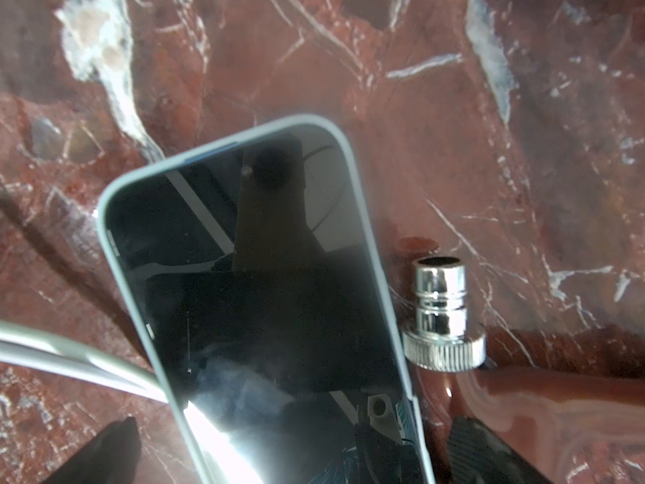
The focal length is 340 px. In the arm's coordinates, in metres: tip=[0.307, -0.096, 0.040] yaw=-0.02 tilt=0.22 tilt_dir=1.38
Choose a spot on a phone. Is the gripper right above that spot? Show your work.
Phone: pixel (270, 318)
Going straight down, the gripper lands at: (291, 399)
Offset right in the image ~ -0.006 m
Offset up in the image ~ 0.026 m
Image right, in the arm's axes = (cos(yaw), sin(yaw)) = (cos(-0.02), sin(-0.02)) = (1.000, -0.020)
Image up, in the arm's axes = (-sin(yaw), cos(yaw)) = (0.020, 1.000)
Move = offset right * image right + offset up * image up = -0.006 * (1.000, -0.020) + 0.026 * (0.020, 1.000) = (-0.005, 0.026) m
Target = tip + move = (0.307, -0.096) + (-0.005, 0.026) = (0.302, -0.070) m
Distance to move = sqrt((-0.005)**2 + 0.026**2) = 0.026 m
Lined up (within 0.02 m)? 0.026 >= 0.02, so no
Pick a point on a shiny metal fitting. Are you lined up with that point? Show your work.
Shiny metal fitting: pixel (438, 313)
Going straight down, the gripper lands at: (291, 399)
Offset right in the image ~ 0.043 m
Offset up in the image ~ 0.029 m
Image right, in the arm's axes = (cos(yaw), sin(yaw)) = (cos(-0.02), sin(-0.02)) = (1.000, -0.020)
Image up, in the arm's axes = (-sin(yaw), cos(yaw)) = (0.020, 1.000)
Move = offset right * image right + offset up * image up = 0.043 * (1.000, -0.020) + 0.029 * (0.020, 1.000) = (0.044, 0.028) m
Target = tip + move = (0.307, -0.096) + (0.044, 0.028) = (0.351, -0.068) m
Distance to move = sqrt(0.044**2 + 0.028**2) = 0.052 m
Lined up (within 0.02 m)? 0.052 >= 0.02, so no
